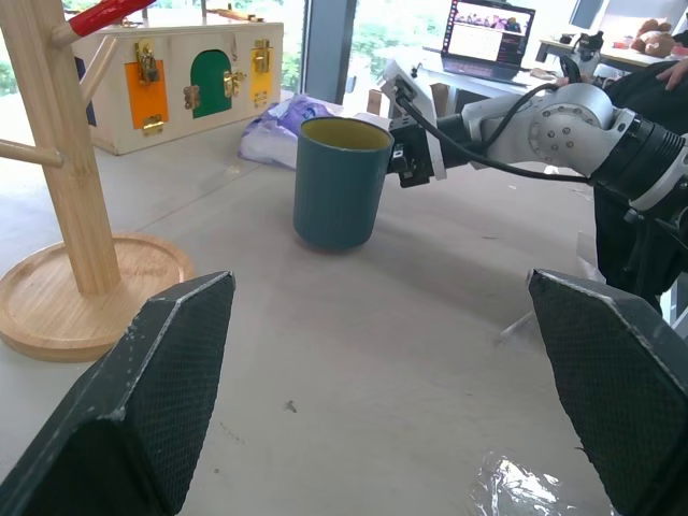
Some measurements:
To fit around the teal mug, the fingers should spread 7 centimeters.
In this image, the depth of the teal mug is roughly 31 centimeters.
Measured end to end, the teal mug is approximately 11 centimeters.
